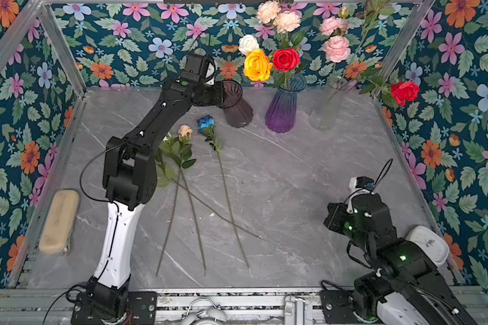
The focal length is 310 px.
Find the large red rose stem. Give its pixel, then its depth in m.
(286, 60), 0.694 m
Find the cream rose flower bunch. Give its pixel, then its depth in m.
(272, 12), 0.880 m
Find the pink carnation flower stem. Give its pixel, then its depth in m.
(337, 45), 0.874 m
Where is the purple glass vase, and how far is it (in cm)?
(281, 114), 102.0 cm
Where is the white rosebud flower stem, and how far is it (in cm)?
(247, 43), 74.5 cm
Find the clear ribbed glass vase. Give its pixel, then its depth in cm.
(331, 106), 102.7 cm
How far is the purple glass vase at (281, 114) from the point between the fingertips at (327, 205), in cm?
32.6
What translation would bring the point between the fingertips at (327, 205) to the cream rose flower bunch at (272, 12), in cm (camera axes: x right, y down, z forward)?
-13.8, -53.6, 5.6
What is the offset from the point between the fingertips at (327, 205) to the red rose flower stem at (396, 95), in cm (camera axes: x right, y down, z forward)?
12.0, -28.8, -10.8
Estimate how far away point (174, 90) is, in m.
0.72
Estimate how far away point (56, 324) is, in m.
0.73
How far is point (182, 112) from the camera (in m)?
0.71
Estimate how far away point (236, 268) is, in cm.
81.3
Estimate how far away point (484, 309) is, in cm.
76.7
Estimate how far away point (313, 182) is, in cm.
97.5
